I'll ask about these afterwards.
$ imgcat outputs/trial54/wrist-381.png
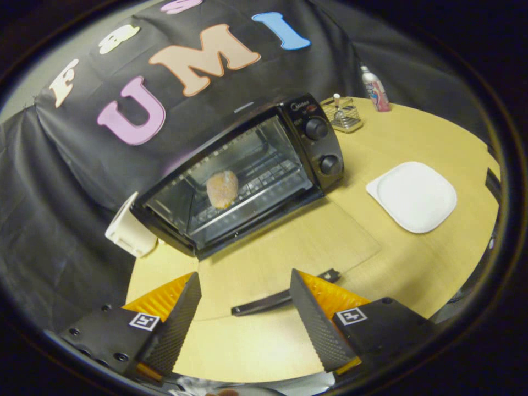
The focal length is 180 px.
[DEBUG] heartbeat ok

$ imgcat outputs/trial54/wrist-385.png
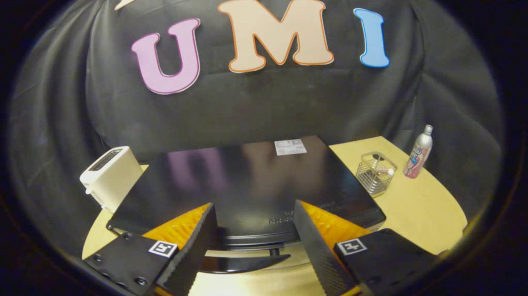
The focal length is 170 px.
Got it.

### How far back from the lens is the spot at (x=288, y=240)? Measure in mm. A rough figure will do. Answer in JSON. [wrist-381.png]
{"value_mm": 289}

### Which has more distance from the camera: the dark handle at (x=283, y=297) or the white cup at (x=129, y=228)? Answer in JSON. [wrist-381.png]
{"value": "white cup"}

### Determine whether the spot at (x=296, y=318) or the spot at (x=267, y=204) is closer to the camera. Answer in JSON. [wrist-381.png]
{"value": "spot at (x=296, y=318)"}

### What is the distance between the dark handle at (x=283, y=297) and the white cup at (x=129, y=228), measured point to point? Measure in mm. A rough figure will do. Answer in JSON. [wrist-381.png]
{"value_mm": 477}

